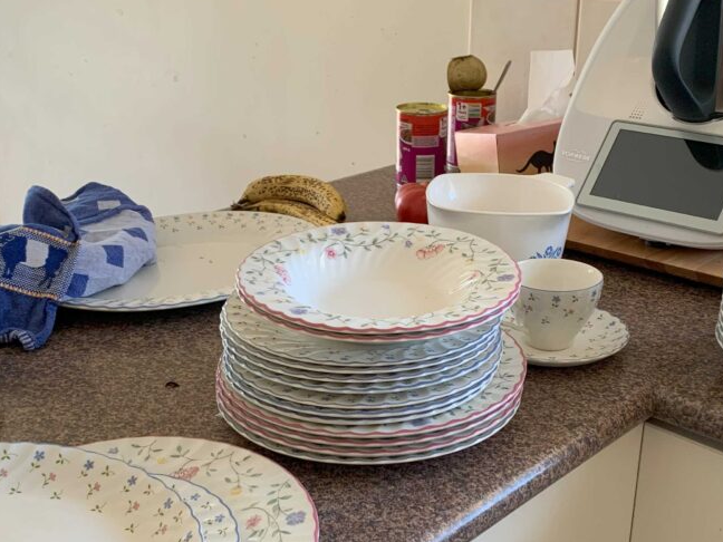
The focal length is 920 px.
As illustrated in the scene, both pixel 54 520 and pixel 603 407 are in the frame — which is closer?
pixel 54 520

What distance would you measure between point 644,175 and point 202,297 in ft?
1.66

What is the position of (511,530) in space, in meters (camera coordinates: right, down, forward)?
(0.12, 0.20, 0.70)

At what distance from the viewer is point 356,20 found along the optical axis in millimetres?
2307

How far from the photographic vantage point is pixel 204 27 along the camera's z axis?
7.97ft

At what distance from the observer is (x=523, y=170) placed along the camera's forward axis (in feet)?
3.93

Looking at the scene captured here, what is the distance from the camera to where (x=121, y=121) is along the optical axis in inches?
101

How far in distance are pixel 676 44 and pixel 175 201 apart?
6.28 ft

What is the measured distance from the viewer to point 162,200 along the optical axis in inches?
104

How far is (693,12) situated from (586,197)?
9.8 inches

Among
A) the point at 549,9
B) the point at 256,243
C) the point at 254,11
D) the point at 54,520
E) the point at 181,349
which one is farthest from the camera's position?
the point at 254,11

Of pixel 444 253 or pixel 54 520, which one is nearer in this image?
pixel 54 520

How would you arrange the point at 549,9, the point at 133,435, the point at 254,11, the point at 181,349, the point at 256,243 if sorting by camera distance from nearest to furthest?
1. the point at 133,435
2. the point at 181,349
3. the point at 256,243
4. the point at 549,9
5. the point at 254,11

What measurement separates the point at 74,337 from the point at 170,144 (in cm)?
173

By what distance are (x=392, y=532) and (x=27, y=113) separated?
93.0 inches

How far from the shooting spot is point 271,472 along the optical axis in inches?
25.8

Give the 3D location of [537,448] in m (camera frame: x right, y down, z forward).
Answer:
(0.13, 0.14, 0.69)

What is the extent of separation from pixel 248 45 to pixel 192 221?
55.9 inches

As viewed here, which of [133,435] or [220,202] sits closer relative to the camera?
[133,435]

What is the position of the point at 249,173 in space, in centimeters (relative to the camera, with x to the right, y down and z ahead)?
(-30, -27, 253)

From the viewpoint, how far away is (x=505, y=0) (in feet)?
4.73

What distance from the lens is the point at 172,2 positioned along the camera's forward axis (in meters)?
2.43

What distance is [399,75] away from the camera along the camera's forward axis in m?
2.32
